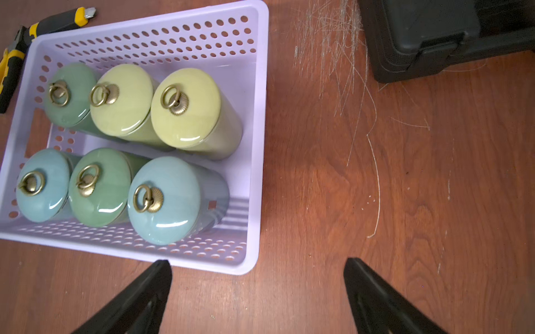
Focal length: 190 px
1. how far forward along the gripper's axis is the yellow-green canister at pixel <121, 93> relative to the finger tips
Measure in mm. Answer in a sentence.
Projected onto the approach axis, the distance from the fingertips to the yellow-green canister at pixel <121, 93> comes to 146 mm.
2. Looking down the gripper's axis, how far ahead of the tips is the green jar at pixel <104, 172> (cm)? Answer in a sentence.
The axial distance from the jaws to the green jar at pixel <104, 172> is 10.6 cm.
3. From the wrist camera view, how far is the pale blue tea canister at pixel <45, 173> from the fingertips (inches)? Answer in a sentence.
The pale blue tea canister at pixel <45, 173> lies roughly 10.5 in from the fingertips.
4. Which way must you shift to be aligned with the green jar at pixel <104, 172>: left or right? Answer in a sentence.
The green jar at pixel <104, 172> is positioned to the gripper's left.
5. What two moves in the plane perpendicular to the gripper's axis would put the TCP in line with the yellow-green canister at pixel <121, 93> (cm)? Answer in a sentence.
The sideways and vertical offset from the gripper's axis to the yellow-green canister at pixel <121, 93> is 14.8 cm to the left and 6.2 cm up.
